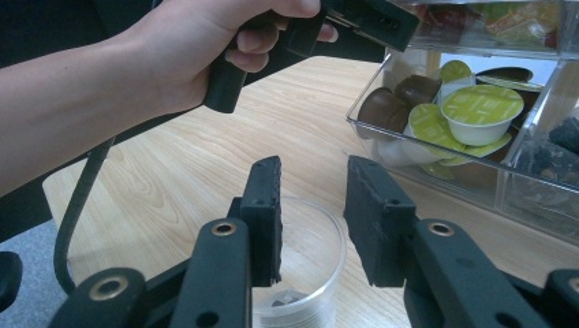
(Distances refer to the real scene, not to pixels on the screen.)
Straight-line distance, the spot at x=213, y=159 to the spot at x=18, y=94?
254 mm
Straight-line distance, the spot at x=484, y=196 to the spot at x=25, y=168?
327 mm
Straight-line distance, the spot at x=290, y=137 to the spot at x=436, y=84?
200 mm
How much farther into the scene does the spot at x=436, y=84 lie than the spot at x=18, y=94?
126 mm
